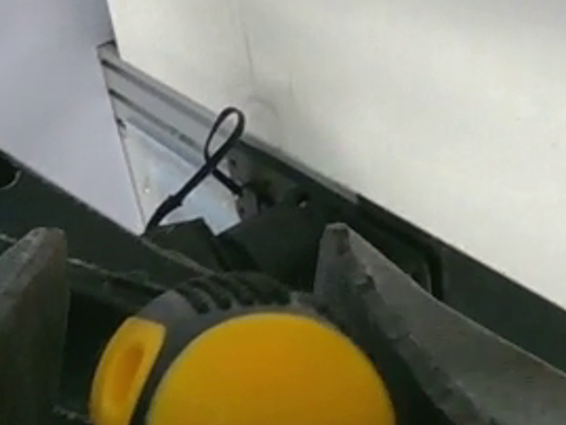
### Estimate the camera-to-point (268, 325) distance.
3.6 in

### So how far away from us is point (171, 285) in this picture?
6.7 in

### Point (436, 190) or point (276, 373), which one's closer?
Point (276, 373)

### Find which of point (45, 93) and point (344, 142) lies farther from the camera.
Point (45, 93)

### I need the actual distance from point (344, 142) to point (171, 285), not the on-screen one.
13.9 in

